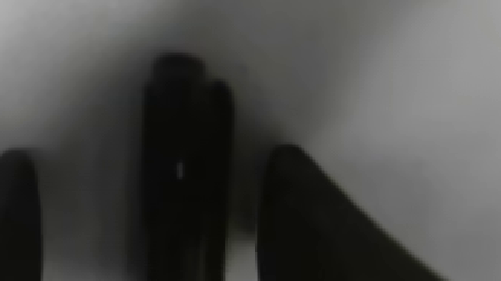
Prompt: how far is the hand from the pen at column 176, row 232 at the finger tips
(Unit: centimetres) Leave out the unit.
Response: 0.8

